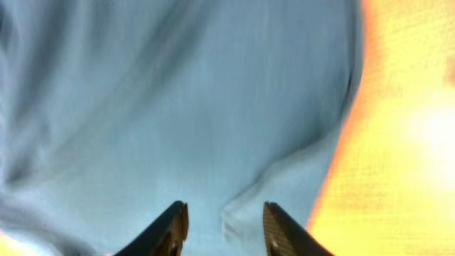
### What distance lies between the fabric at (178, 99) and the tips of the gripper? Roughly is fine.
13 centimeters

